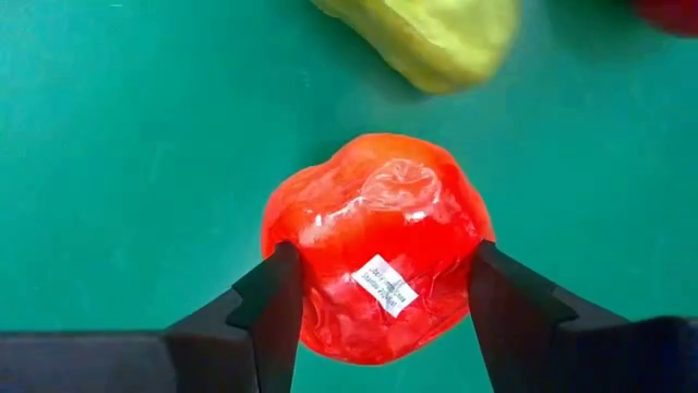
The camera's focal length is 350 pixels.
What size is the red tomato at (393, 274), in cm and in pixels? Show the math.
Physical size ≈ 6.3 cm
Endpoints: (334, 155), (427, 342)
Apparent size = √((427 − 334)² + (342 − 155)²) = 209 px
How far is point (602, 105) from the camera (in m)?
0.173
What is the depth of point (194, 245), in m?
0.188
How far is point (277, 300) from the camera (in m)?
0.076
